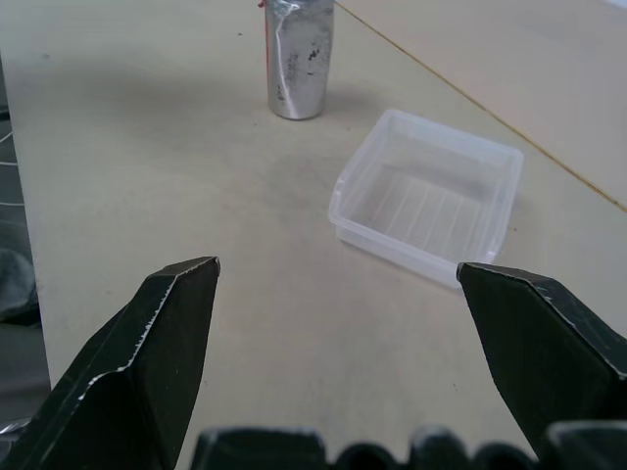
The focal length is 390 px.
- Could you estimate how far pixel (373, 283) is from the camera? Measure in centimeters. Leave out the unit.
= 25
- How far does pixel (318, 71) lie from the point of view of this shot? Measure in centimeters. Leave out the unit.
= 32
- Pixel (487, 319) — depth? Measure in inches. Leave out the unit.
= 3
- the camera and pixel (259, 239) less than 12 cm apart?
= no
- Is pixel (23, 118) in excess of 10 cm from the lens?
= yes
